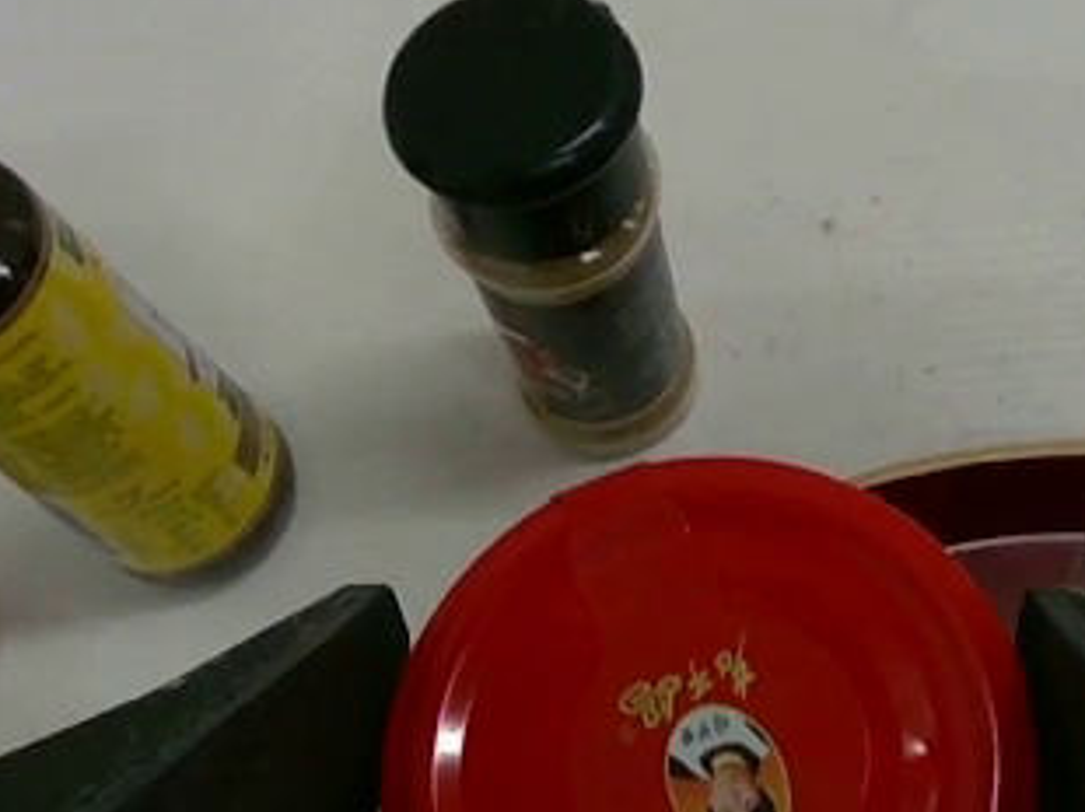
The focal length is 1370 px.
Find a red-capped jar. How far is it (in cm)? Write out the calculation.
Position in the image: (715, 771)
Edge pixels: (386, 791), (1034, 791)
Size in the image = 1034 − 386 = 648 px
True size ≈ 6.4 cm
Distance from the camera = focal length × true size / size in the image = 1370 × 6.4 / 648 = 13.5 cm
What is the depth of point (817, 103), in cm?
33.3
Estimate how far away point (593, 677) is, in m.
0.14
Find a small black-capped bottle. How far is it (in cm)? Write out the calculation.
Position in the image: (512, 96)
Edge pixels: (464, 267), (655, 171)
Size in the image = √((655 − 464)² + (267 − 171)²) = 214 px
True size ≈ 3.6 cm
Distance from the camera = focal length × true size / size in the image = 1370 × 3.6 / 214 = 23.0 cm
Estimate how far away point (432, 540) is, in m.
0.29
